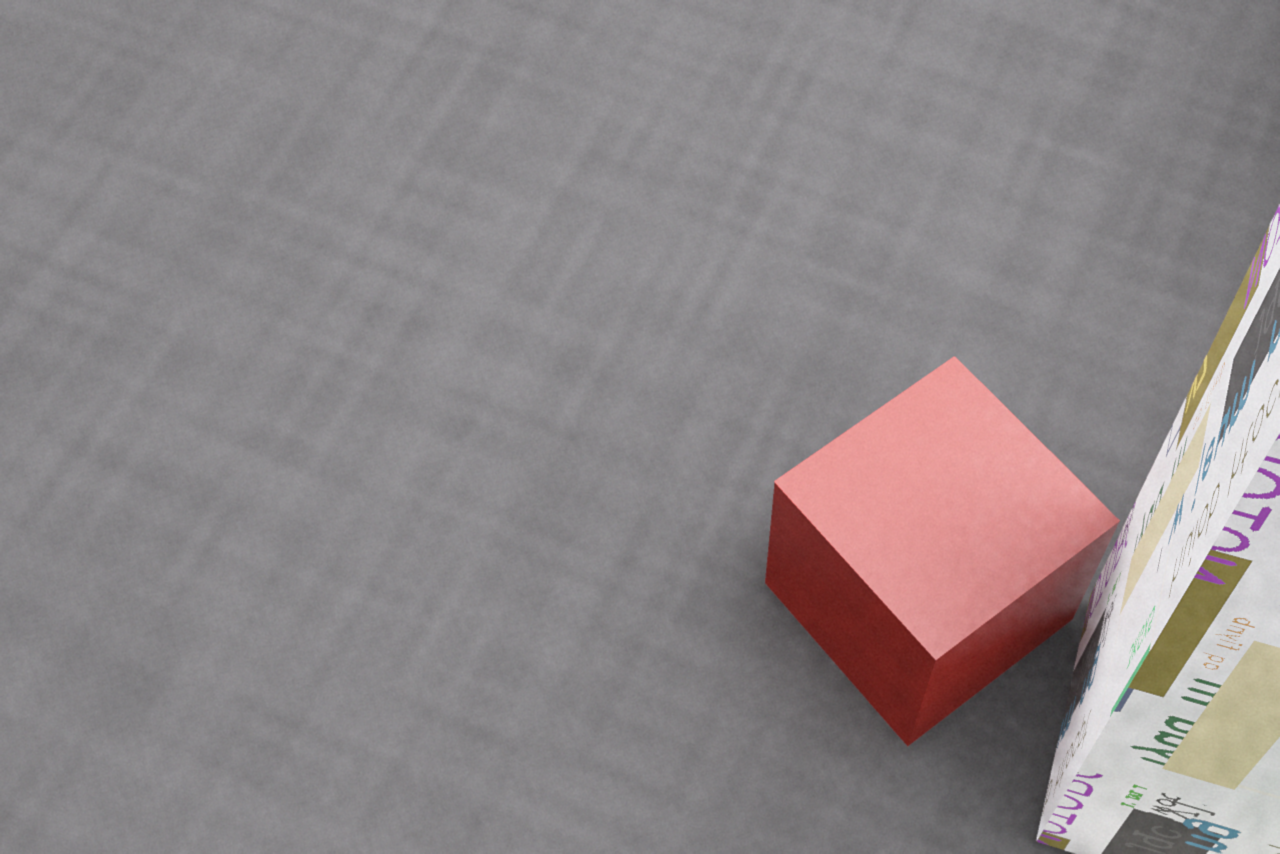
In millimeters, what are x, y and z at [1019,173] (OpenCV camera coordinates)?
(78, -52, 361)

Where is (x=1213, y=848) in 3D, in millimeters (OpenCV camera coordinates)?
(87, 64, 267)

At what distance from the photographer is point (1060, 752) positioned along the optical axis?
0.289 metres

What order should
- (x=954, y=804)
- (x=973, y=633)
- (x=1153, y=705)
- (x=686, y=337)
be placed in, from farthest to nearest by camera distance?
(x=686, y=337) > (x=954, y=804) > (x=973, y=633) > (x=1153, y=705)

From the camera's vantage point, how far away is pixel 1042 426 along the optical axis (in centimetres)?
33.1

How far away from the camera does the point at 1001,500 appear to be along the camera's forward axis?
0.280 m

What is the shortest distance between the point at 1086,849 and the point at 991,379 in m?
0.093

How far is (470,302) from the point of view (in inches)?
13.69

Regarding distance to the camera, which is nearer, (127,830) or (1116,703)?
(1116,703)

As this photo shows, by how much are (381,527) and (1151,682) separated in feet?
0.493

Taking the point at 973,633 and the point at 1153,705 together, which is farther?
the point at 973,633

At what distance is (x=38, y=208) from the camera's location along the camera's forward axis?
36.2 centimetres

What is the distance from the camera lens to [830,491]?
281mm

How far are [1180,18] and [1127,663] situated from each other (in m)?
0.195

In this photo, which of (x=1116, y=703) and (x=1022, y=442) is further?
(x=1022, y=442)

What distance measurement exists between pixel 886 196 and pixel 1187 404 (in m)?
0.122

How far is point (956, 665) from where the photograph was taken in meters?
0.278

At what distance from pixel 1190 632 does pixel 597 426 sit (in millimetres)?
145

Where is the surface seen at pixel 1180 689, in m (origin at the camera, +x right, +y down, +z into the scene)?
(0.069, 0.034, 0.225)

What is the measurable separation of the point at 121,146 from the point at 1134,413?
0.214 meters

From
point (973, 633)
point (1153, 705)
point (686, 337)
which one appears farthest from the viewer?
point (686, 337)

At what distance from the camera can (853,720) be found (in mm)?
303

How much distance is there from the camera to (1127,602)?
0.835 feet
